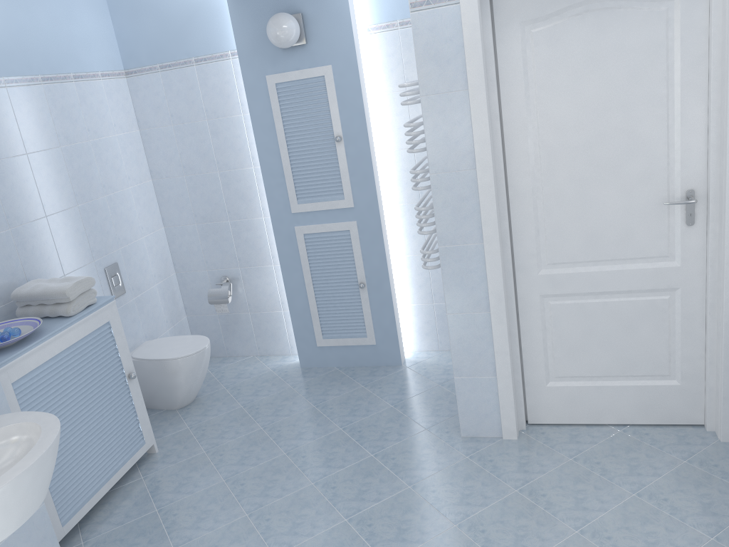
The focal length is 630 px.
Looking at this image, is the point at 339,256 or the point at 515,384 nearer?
the point at 515,384

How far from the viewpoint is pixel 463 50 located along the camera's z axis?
2.57 m

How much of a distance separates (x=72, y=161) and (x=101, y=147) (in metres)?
0.28

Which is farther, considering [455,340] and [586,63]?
[455,340]

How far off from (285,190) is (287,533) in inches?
78.2

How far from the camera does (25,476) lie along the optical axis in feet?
6.13

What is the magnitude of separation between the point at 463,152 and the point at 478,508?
1.51 meters

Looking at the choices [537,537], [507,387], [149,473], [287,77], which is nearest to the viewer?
[537,537]

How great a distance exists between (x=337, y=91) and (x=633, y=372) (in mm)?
2140

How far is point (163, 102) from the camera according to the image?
4.07 meters

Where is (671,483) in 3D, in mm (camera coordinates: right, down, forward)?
(1275, 870, 2620)

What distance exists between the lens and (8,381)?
8.43 feet

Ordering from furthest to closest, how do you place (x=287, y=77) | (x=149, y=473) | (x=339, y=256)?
(x=339, y=256)
(x=287, y=77)
(x=149, y=473)

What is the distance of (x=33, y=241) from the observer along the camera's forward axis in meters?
3.26

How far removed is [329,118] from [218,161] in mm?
904

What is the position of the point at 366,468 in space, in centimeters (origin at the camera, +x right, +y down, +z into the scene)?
(1, 94, 304)

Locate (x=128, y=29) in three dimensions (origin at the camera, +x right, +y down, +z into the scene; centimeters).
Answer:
(-148, -153, 397)

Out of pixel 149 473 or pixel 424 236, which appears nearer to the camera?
pixel 149 473

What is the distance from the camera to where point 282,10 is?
3491 millimetres

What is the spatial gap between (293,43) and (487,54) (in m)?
1.23

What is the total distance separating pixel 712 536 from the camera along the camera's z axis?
2.32 meters

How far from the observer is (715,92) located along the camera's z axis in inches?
96.8

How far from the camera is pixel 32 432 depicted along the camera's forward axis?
2178 mm
